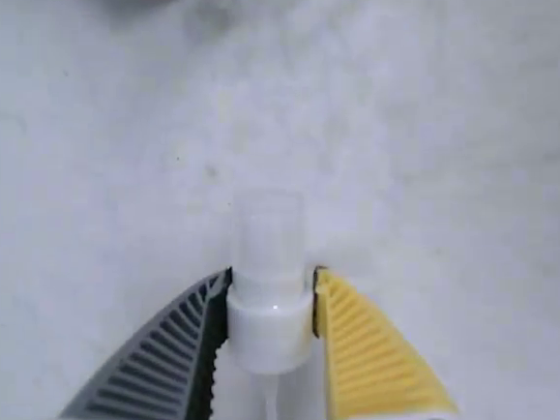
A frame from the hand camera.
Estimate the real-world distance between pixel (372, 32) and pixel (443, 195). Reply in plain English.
Close to 5.6cm.
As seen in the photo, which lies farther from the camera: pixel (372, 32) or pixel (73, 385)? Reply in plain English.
Pixel (73, 385) is further.
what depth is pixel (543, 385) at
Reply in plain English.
It's about 12.6cm away.
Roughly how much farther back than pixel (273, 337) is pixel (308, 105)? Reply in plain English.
About 3.7cm further away.
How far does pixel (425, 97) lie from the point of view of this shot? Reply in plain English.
Maybe 13.8cm.
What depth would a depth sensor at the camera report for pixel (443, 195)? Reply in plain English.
Pixel (443, 195) sits about 13.5cm away.
